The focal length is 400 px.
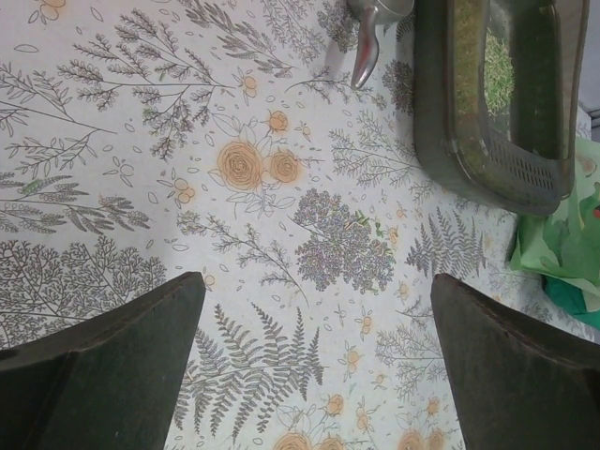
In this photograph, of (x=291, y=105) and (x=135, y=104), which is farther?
(x=291, y=105)

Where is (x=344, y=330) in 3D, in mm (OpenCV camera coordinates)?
(41, 96, 363)

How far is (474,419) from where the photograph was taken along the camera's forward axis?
4.16 inches

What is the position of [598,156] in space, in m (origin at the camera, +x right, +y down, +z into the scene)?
(0.470, -0.109, 0.601)

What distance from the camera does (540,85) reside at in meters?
0.554

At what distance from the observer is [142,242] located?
0.897ft

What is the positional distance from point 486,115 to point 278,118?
20.4 cm

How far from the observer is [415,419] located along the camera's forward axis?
1.323ft

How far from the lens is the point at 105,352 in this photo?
0.277 ft

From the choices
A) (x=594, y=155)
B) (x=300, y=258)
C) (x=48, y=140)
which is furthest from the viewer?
(x=594, y=155)

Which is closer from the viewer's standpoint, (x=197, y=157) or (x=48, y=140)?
(x=48, y=140)

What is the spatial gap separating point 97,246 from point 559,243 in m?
0.553

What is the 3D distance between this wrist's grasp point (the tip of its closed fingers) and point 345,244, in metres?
0.228

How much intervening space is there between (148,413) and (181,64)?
0.862 feet

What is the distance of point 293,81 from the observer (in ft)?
1.181

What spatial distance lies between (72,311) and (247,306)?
0.116 meters

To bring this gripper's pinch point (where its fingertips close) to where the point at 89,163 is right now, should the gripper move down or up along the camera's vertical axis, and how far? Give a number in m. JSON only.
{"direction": "up", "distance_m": 0.059}

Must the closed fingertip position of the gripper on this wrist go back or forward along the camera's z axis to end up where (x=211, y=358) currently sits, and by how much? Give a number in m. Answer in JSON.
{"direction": "forward", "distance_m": 0.142}

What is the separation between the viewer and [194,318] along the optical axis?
0.141 m

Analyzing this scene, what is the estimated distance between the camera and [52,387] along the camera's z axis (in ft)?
0.225

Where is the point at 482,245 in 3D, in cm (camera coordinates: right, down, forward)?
(23.6, 2.6, 50.6)

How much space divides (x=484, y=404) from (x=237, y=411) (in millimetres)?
237

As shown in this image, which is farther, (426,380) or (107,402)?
(426,380)

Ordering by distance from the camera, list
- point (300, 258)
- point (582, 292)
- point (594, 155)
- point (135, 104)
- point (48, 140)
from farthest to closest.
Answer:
point (594, 155)
point (582, 292)
point (300, 258)
point (135, 104)
point (48, 140)

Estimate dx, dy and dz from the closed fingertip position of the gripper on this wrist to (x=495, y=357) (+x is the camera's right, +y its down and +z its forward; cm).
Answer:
(4.0, 1.1, -5.7)

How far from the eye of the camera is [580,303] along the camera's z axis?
55.4 cm

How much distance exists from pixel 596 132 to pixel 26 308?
3.328 ft
